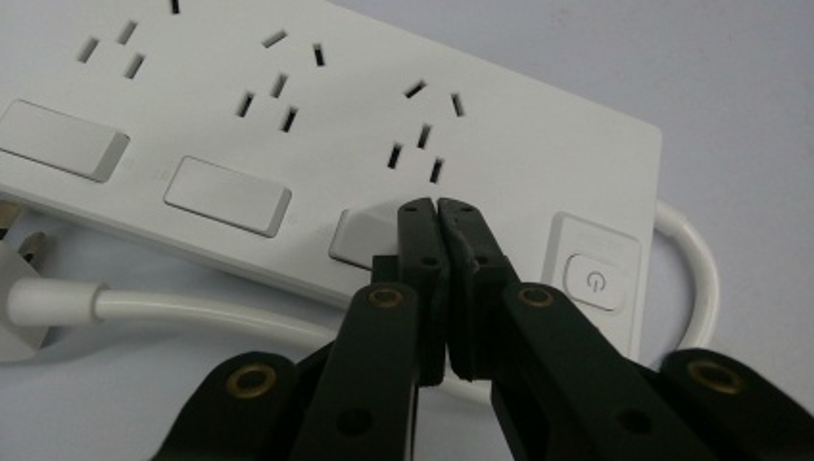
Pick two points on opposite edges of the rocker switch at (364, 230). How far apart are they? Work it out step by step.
True size ≈ 1.6 cm
Opposite edges: (361, 267), (366, 210)
Size in the image = √((366 - 361)² + (267 - 210)²) = 57 px
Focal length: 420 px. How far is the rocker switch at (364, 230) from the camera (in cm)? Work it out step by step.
Depth = focal length × true size / size in the image = 420 × 1.6 / 57 = 11.8 cm
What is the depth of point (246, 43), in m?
0.121
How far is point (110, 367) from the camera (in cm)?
11.5
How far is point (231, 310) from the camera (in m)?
0.105
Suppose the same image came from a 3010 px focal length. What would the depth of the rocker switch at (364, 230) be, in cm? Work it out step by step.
Depth = focal length × true size / size in the image = 3010 × 1.6 / 57 = 84.5 cm
